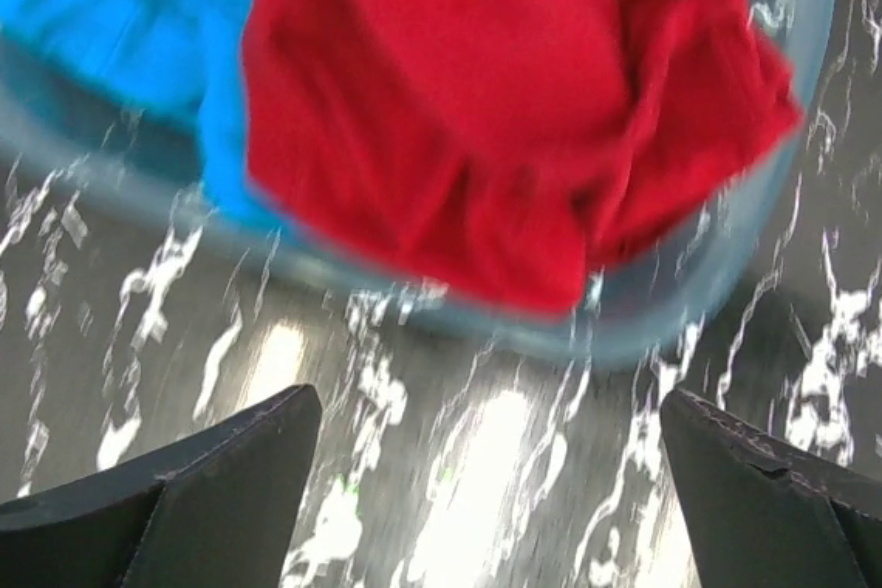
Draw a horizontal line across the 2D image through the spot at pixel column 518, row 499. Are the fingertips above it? yes
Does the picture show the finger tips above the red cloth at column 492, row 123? no
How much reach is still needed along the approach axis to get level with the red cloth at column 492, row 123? 11.8 cm
